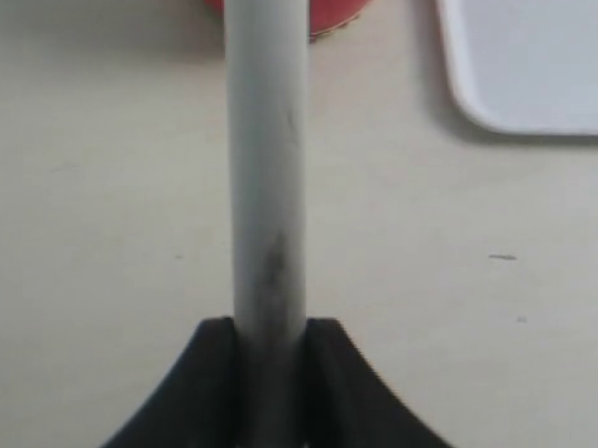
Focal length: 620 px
- Guess how far the point at x=276, y=408 is from the lens. A rough figure will do.
- 11 cm
- The point at x=51, y=98 is how far from the camera? A rough figure will do.
- 34 cm
- camera distance: the point at x=513, y=390 less than the point at x=559, y=28? Answer yes or no.
- yes
- Compute the depth of the point at x=592, y=200 in camera coordinates. A rough figure will do.
- 35 cm
- Tell me if the point at x=171, y=260 is beyond 20 cm from the camera. Answer yes or no.
- yes
- How far from the camera would you say the point at x=448, y=75 is? A rough figure will do.
- 37 cm
